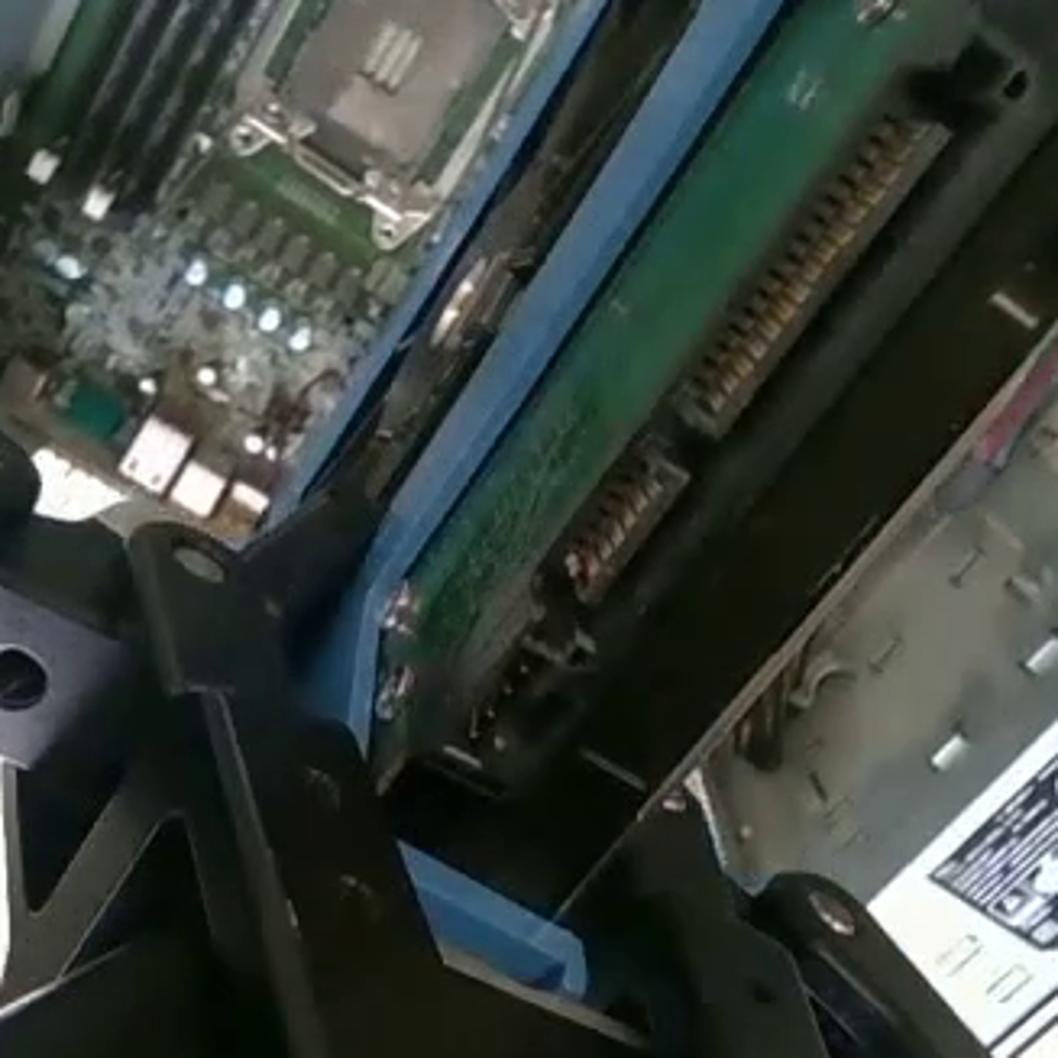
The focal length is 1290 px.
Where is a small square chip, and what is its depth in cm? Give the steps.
Pixel: (402, 40)
Edge pixels: (322, 20), (454, 108)
Size in the image = sqrt((454 - 322)^2 + (108 - 20)^2) = 159 px
Actual size ≈ 5.1 cm
Depth = focal length * actual size / size in the image = 1290 * 5.1 / 159 = 41.4 cm
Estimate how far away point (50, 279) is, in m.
0.454
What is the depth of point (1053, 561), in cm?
37.8
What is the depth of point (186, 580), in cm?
11.2
